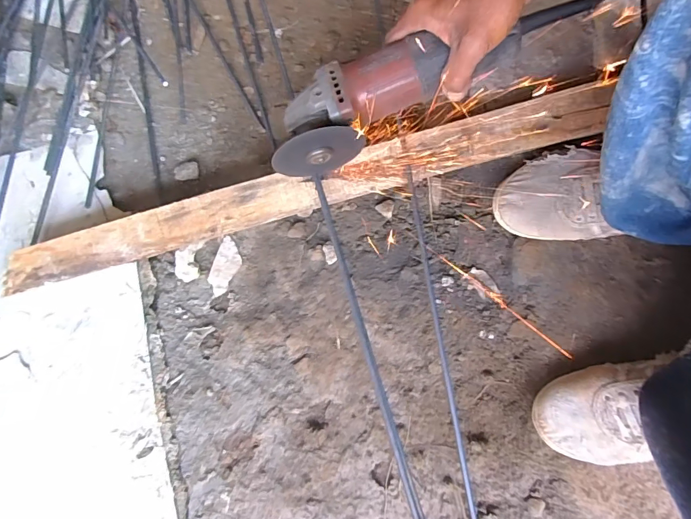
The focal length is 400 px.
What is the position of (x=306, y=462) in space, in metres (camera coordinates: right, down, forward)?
(-0.050, 0.259, 0.507)

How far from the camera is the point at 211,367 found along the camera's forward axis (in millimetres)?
531

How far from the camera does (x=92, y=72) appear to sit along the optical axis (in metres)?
0.623

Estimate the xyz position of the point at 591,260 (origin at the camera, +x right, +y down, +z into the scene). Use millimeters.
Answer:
(308, 1, 496)

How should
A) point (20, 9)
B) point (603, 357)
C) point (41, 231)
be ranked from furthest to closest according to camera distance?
point (20, 9)
point (41, 231)
point (603, 357)

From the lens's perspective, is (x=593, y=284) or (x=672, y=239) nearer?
(x=672, y=239)

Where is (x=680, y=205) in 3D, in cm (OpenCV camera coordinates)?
(32.8, -5.3, 38.9)

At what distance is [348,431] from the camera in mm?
527

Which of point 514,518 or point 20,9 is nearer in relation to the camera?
point 514,518

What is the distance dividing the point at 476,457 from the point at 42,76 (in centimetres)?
87.1

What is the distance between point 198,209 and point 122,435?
30.3 centimetres

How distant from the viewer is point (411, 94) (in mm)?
408

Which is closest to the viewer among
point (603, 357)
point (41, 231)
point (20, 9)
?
point (603, 357)

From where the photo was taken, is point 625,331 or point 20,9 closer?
point 625,331

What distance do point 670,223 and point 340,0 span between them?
55.4 cm

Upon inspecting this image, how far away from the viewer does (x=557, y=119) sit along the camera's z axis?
0.468 m

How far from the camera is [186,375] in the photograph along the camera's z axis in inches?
20.82

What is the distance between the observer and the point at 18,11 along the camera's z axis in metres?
0.664

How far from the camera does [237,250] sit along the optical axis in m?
0.572

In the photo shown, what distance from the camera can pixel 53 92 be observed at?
643 millimetres

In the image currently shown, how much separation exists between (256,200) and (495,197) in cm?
29.4

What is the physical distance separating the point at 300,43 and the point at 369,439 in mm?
595

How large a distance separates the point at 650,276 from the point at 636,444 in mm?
197
